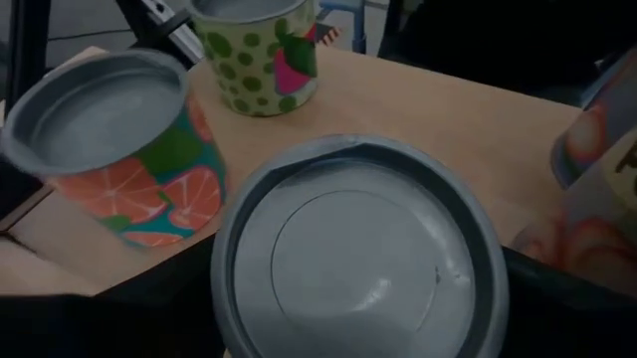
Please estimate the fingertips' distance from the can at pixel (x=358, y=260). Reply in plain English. Distance from the claw tips to the can at pixel (x=358, y=260) is estimated at 3.2 cm.
